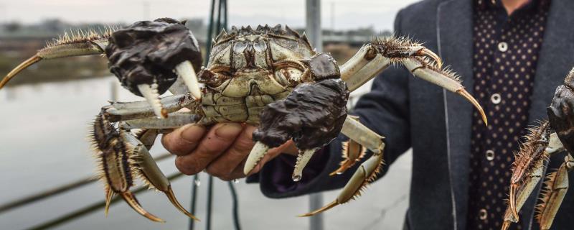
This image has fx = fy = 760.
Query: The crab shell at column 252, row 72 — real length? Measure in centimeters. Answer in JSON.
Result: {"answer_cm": 8.5}
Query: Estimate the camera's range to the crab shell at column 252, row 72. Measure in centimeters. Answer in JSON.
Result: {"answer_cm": 48.5}
